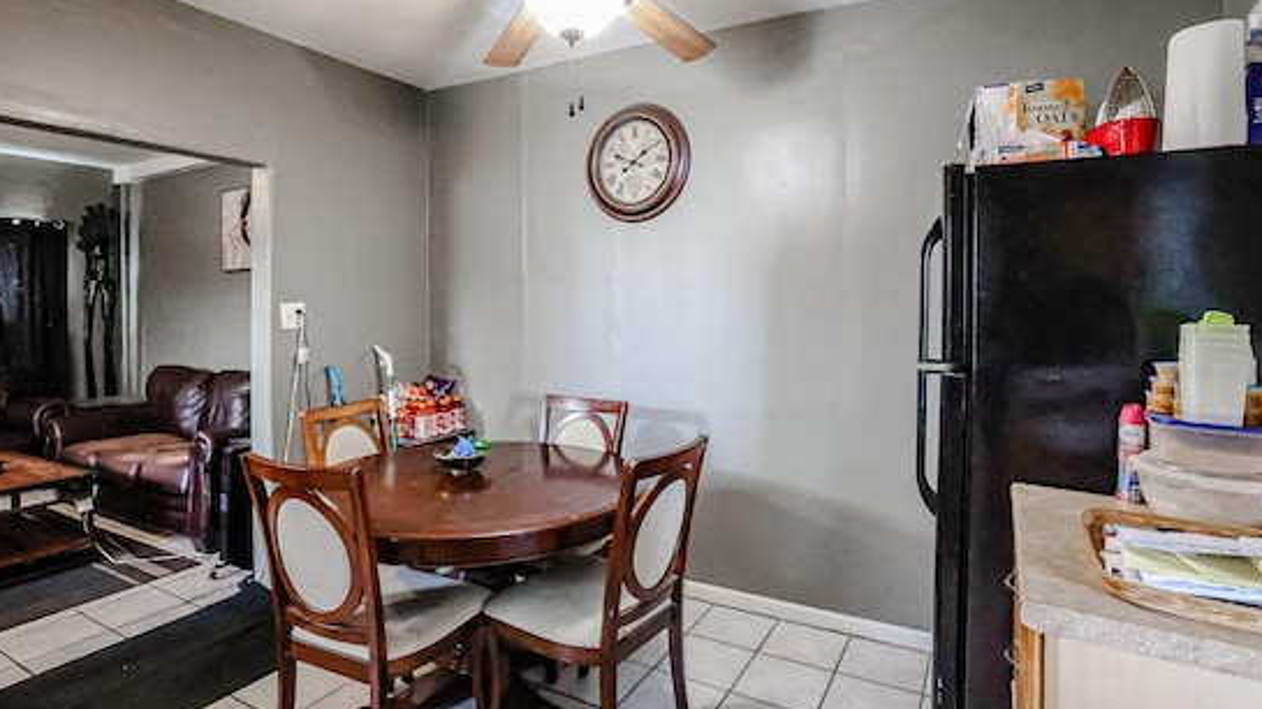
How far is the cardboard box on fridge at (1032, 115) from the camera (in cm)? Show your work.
Edges: (964, 126), (1086, 115)
Physical size ≈ 32.0 cm
Size in pixels = √((1086 - 964)² + (126 - 115)²) = 122 px
Focal length ≈ 640 px
Depth = focal length × physical size / size in pixels = 640 × 32.0 / 122 = 167.9 cm
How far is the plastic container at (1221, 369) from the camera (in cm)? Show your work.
Edges: (1216, 310), (1216, 426)
Physical size ≈ 22.3 cm
Size in pixels = 426 - 310 = 116 px
Depth = focal length × physical size / size in pixels = 640 × 22.3 / 116 = 123.0 cm
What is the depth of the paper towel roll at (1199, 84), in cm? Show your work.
Edges: (1204, 22), (1204, 148)
Physical size ≈ 28.0 cm
Size in pixels = 148 - 22 = 126 px
Depth = focal length × physical size / size in pixels = 640 × 28.0 / 126 = 142.2 cm
